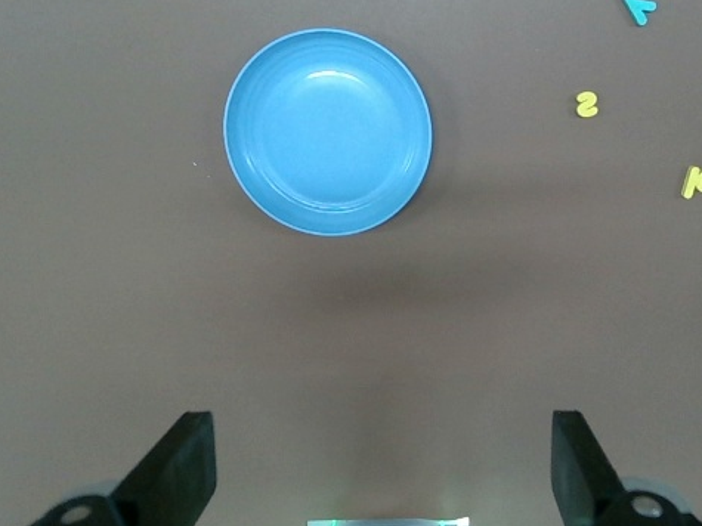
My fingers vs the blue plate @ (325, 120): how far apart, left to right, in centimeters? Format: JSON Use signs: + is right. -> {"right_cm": -8.3}
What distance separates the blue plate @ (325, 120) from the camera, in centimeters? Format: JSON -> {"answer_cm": 55.8}
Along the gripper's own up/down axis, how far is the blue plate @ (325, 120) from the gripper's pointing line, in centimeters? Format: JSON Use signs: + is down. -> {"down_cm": -11.2}
